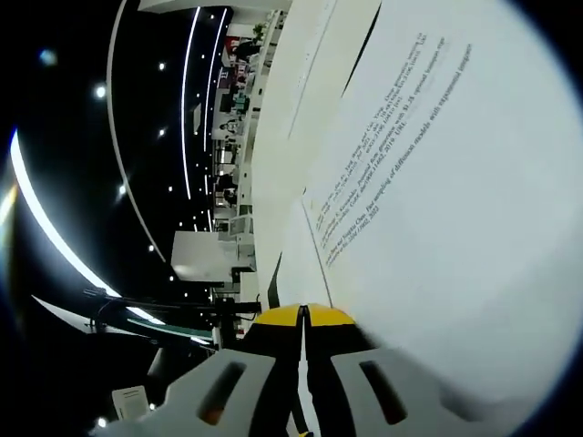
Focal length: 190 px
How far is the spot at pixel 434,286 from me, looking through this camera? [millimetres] Approximately 48 millimetres.
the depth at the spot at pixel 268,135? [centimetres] Approximately 46 centimetres.
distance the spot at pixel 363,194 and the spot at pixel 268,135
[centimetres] Approximately 44 centimetres.
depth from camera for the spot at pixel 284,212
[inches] Approximately 10 inches.
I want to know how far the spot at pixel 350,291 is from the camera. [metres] Approximately 0.09 metres.
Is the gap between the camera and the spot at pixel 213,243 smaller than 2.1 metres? No.
